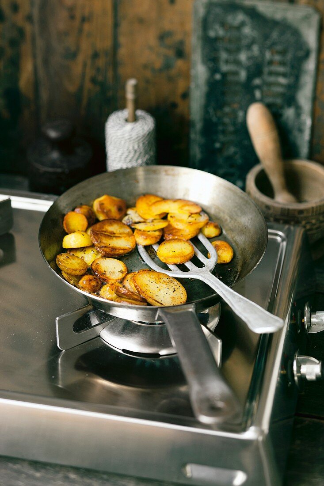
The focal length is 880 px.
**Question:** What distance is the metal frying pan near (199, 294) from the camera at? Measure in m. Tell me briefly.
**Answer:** 0.96m or so.

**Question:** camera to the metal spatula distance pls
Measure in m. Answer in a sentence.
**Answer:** That's 0.88m.

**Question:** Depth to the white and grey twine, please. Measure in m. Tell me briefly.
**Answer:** About 1.19m from the camera.

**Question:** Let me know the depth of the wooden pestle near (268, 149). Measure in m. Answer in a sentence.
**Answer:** That's 1.17m.

